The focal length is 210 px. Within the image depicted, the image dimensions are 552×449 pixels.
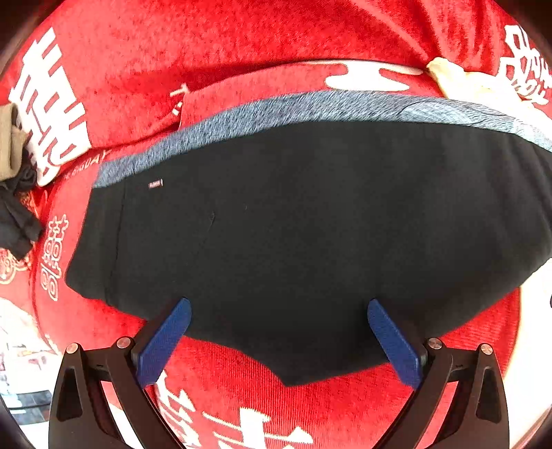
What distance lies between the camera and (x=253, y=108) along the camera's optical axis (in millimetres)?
151

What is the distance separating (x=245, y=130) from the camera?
0.509 feet

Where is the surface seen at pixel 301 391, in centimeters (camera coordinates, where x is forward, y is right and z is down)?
(11.3, 1.6, 10.3)

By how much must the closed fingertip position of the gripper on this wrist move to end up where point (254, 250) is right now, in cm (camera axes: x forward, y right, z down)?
(0.5, -1.4, -2.4)

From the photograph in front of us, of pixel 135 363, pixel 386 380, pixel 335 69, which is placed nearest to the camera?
pixel 135 363

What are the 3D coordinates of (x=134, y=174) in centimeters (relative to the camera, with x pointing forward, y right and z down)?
(19.7, -16.2, -6.8)

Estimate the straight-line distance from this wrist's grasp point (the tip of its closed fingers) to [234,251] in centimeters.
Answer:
3.7

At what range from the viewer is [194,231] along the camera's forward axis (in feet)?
0.499

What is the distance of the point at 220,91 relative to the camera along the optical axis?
0.689 feet

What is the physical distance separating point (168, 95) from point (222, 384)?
13.70 inches

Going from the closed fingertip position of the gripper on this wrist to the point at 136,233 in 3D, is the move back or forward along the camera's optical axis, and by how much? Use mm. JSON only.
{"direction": "forward", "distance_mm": 45}

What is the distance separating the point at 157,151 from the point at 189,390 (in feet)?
0.739

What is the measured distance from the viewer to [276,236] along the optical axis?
133mm

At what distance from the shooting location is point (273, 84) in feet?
0.638

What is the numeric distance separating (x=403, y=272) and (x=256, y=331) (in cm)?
9.7

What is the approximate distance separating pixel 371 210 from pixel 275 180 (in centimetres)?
6.6

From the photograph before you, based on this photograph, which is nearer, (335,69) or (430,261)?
(430,261)

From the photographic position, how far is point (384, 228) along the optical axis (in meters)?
0.119

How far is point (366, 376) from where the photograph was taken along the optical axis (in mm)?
103

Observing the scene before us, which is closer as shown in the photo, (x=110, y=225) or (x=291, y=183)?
(x=291, y=183)

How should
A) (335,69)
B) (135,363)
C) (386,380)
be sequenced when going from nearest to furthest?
(135,363)
(386,380)
(335,69)

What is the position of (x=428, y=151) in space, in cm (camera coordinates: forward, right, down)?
(12.2, 11.5, -6.3)

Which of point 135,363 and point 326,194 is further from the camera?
point 326,194

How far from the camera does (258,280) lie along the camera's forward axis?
0.427ft

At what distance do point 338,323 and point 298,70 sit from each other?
0.250m

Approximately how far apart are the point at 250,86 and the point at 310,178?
15.7cm

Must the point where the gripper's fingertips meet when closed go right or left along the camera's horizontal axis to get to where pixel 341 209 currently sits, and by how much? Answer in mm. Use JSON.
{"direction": "right", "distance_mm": 40}
